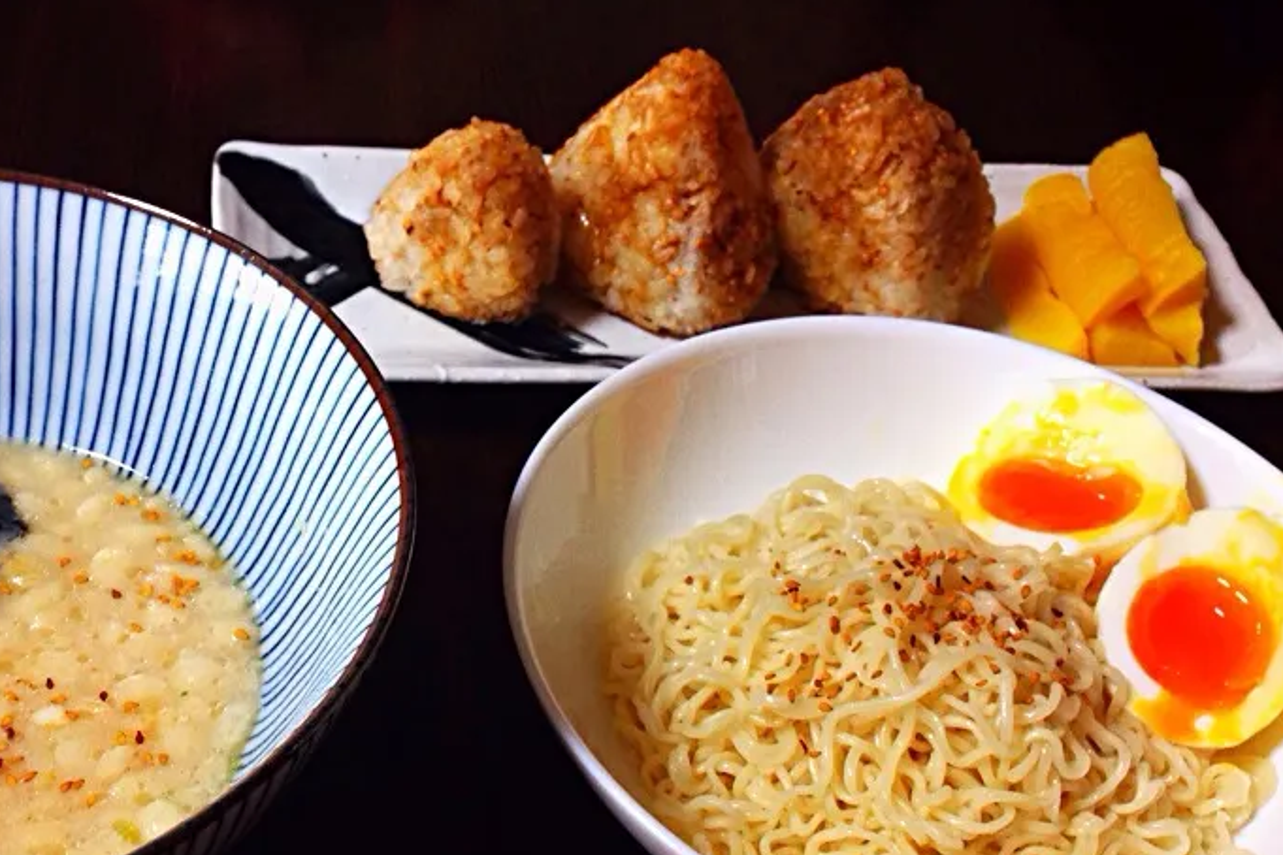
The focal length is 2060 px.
Input: Do you know how wide the grilled rice ball @ (667, 202) is? A rough figure will do. Tell me briefly.
Output: Close to 7 cm.
Input: Need depth of the ramen noodle @ (912, 737) from the camera. A rough figure will do. Answer in a sentence.
Output: The depth is 41 cm.
Input: The soft boiled egg half @ (1216, 624) and the grilled rice ball @ (667, 202): which one is nearer to the camera? Answer in a sentence.
Output: The soft boiled egg half is nearer.
